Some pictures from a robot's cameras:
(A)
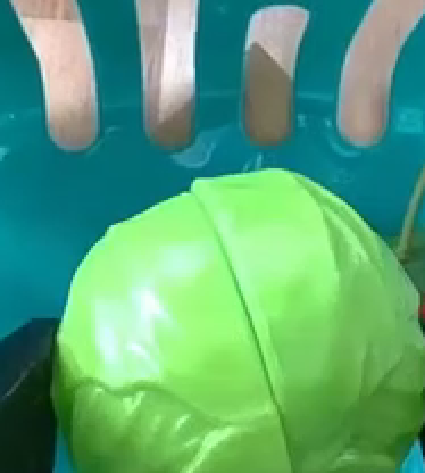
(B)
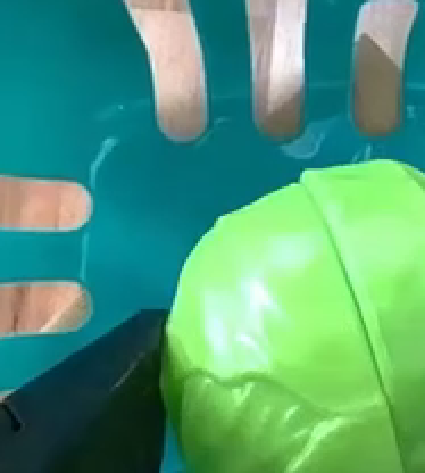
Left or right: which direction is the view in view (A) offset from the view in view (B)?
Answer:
Right
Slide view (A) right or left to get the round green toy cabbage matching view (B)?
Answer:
Right
